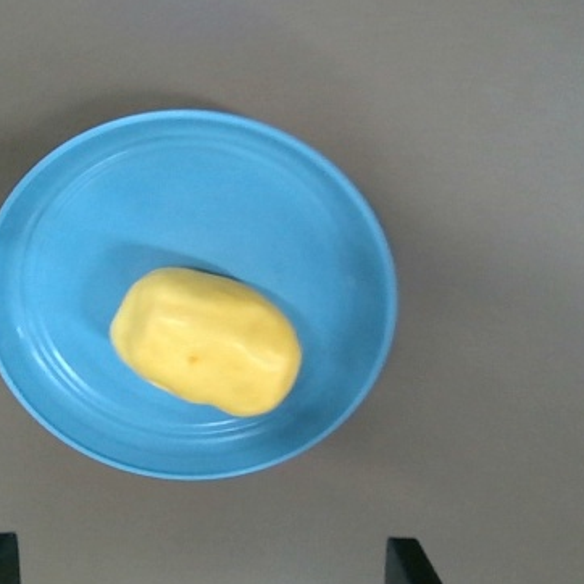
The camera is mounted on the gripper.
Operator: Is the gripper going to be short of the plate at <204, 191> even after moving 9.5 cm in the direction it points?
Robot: Yes
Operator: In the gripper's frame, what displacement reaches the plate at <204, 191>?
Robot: 0.9 cm left; 10.6 cm up; 13.7 cm forward
